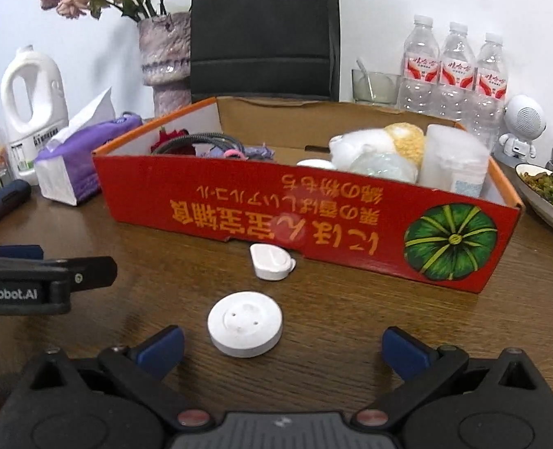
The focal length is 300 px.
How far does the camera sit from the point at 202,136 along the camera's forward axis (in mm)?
294

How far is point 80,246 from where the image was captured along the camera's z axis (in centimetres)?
24.0

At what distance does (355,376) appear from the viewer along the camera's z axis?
0.135 metres

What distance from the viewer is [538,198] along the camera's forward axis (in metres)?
0.243

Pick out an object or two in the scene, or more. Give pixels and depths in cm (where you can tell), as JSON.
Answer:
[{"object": "white speaker", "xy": [522, 125], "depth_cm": 36.8}, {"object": "plush toy", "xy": [381, 146]}, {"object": "black chair", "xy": [265, 31], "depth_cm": 42.4}, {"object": "white round disc", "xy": [245, 323], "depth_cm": 15.6}, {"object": "red cardboard box", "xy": [241, 216], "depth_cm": 20.7}]

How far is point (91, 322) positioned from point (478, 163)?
0.284m

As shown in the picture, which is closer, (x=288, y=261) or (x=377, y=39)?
(x=288, y=261)

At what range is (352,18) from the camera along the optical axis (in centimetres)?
45.3

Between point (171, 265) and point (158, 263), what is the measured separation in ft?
0.039

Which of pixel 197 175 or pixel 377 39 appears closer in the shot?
pixel 197 175

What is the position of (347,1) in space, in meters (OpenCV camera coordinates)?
(0.123, -0.415, 0.438)

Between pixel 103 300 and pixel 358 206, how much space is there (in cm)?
18.0

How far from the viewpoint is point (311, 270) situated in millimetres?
202

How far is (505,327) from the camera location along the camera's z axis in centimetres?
14.8

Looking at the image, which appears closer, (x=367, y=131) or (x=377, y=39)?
(x=367, y=131)

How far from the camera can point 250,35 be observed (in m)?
0.436

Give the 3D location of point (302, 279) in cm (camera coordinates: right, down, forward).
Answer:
(1.7, 3.6, 19.6)

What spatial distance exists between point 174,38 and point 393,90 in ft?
1.362
